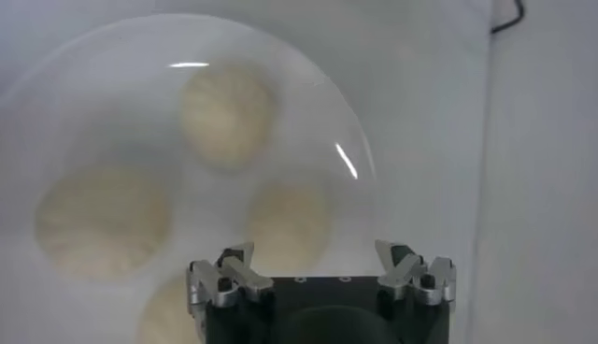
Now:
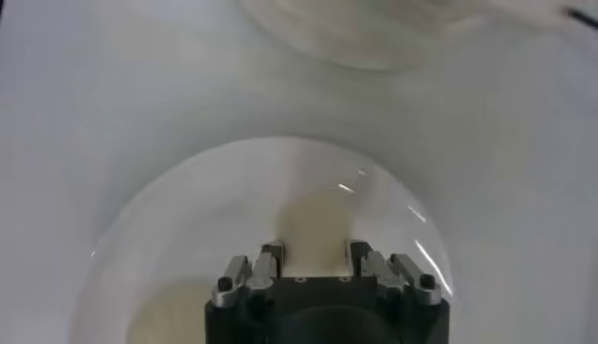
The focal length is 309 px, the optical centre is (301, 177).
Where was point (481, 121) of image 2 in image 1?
[388, 38]
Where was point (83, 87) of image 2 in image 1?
out of view
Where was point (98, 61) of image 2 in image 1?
out of view
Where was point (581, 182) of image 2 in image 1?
[466, 99]
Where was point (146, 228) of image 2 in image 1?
[56, 103]
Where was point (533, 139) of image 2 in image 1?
[429, 59]
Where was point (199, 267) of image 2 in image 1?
[122, 154]
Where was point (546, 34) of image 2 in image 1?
out of view
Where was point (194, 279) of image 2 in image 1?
[117, 167]
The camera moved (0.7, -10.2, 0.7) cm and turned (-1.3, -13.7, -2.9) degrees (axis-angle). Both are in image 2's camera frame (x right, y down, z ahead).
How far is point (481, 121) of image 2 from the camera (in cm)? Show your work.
Same point in image 1: (388, 38)
Lens distortion: small
With the camera's turn undone = (388, 38) rotated by (1.3, 13.7, 2.9) degrees = (485, 21)
Shift in y = 21 - 121 = -100 px
Pixels from centre = 21 - 177 = -156 px
Depth = (focal length * move down - pixels from centre * move ahead) / shift = (309 * (-10.2) - (-156) * 0.7) / (-100) = (-3151.8 - (-109.2)) / (-100) = -3042.6 / (-100) = 30.4 cm
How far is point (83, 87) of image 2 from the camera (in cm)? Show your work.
Same point in image 1: out of view, so can't triangulate
Estimated depth ~ 23.9 cm
